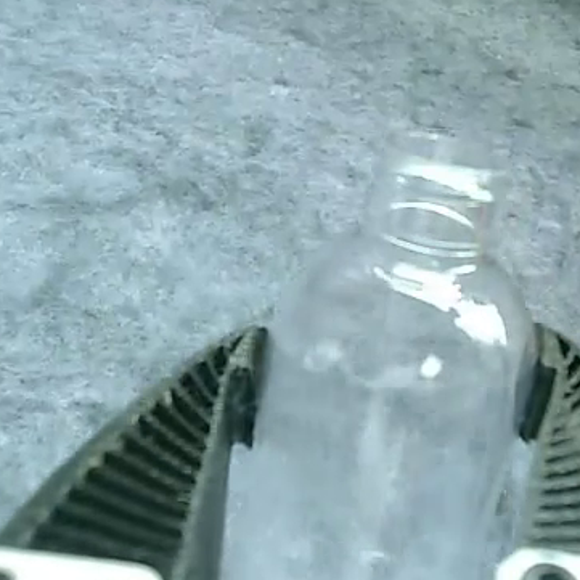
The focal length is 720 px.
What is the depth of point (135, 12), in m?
0.287
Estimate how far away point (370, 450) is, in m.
0.110
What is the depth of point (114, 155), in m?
0.242
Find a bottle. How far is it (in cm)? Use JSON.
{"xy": [402, 355], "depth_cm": 10.8}
